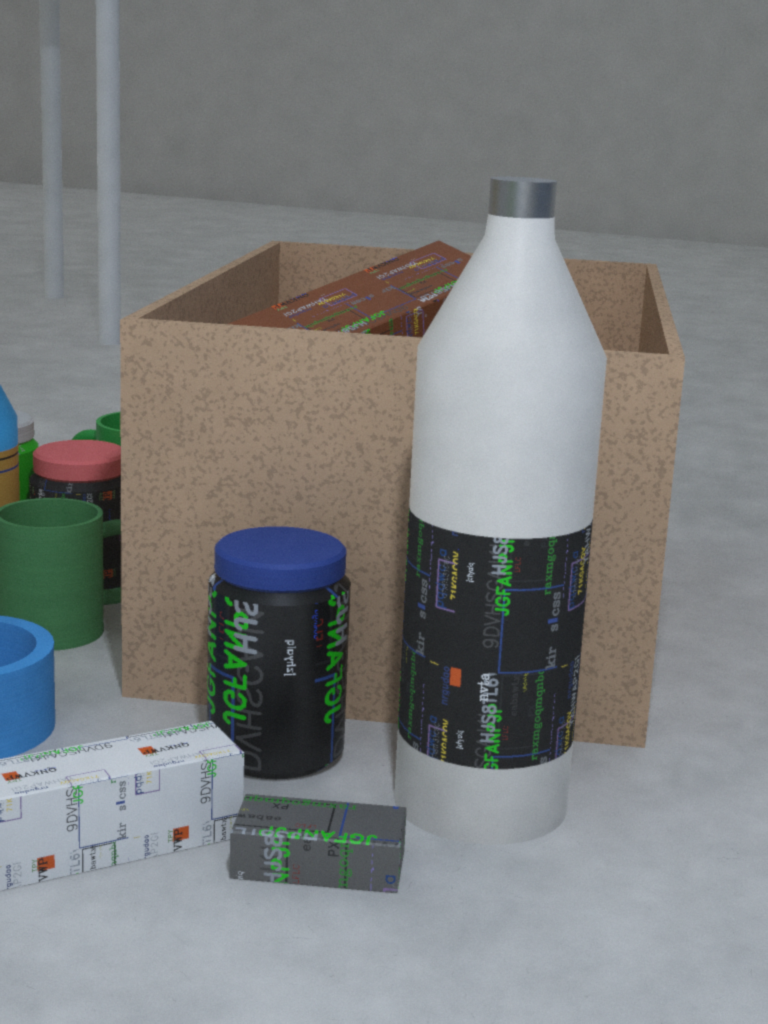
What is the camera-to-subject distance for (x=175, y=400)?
821 mm

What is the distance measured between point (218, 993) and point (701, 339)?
5.563 feet

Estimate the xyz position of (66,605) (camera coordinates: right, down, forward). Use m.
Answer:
(-0.196, 0.058, 0.932)

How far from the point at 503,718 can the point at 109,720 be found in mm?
250

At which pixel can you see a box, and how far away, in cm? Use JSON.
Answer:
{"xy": [318, 843], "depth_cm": 67.7}

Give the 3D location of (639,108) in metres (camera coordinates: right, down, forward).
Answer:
(0.578, -0.912, 3.414)

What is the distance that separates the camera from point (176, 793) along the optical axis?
698 mm

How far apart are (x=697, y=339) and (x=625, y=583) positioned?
4.612 ft

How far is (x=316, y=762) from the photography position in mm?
783

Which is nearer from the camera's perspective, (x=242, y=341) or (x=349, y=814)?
(x=349, y=814)

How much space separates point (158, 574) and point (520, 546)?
25.2cm

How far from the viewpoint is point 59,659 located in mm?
924

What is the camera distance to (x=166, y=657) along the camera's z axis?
0.864m

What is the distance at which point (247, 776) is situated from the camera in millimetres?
785

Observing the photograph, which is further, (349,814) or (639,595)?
(639,595)

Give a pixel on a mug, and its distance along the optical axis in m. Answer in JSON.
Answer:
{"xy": [56, 567], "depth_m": 0.922}

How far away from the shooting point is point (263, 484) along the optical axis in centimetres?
82.7

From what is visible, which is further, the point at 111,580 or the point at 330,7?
the point at 330,7

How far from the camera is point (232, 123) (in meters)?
3.811
